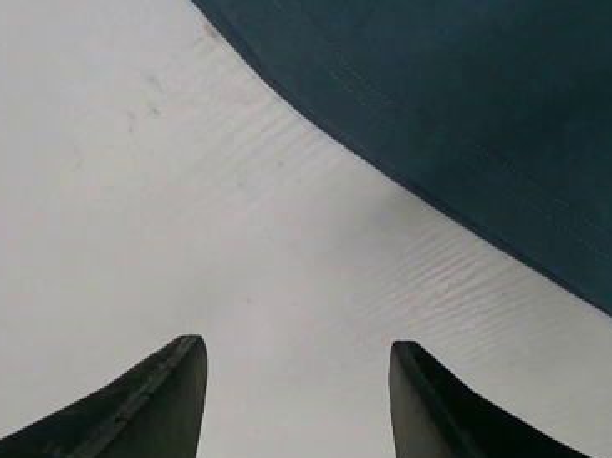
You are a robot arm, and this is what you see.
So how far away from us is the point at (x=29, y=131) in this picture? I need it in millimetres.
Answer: 266 mm
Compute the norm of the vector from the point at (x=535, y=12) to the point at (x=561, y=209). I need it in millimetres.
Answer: 63 mm
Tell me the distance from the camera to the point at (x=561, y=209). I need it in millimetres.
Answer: 215 mm
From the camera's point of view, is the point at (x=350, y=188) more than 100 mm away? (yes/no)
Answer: Yes
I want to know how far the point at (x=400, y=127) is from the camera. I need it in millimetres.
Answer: 222 mm
